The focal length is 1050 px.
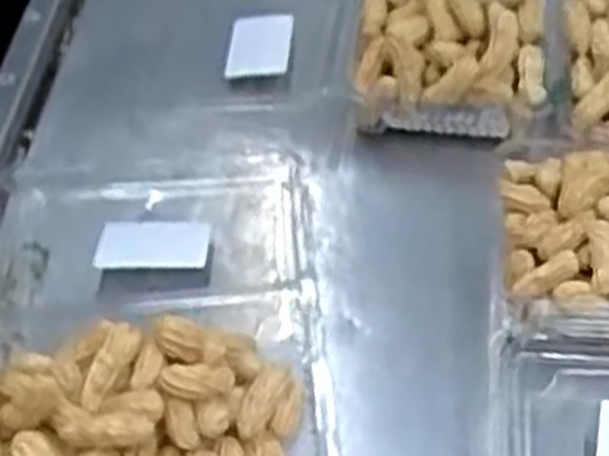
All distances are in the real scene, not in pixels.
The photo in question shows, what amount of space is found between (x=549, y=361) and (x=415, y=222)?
151mm

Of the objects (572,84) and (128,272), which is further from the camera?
(572,84)

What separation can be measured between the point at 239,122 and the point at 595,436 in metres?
0.306

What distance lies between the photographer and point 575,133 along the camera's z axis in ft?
2.038

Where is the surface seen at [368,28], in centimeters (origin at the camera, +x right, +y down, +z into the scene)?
(4.1, -12.4, 68.1)

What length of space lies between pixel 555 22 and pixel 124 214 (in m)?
0.289

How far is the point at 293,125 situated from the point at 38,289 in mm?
183

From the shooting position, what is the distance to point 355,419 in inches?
20.69

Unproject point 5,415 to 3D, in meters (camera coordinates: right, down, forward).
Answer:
(-0.134, 0.085, 0.489)

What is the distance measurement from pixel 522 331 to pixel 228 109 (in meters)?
0.265

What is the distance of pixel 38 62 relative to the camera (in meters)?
0.699

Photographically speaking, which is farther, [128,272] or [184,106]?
[184,106]

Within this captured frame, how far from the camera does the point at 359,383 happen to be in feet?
1.808

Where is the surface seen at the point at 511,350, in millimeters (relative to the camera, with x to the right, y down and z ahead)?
(104, 61, 521)

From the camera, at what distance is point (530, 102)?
626mm

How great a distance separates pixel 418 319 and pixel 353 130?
133 millimetres

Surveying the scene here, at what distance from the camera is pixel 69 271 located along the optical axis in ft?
1.951

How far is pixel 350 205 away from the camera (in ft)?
2.092

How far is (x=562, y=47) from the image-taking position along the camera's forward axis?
66.7 cm

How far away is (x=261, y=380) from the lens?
491mm
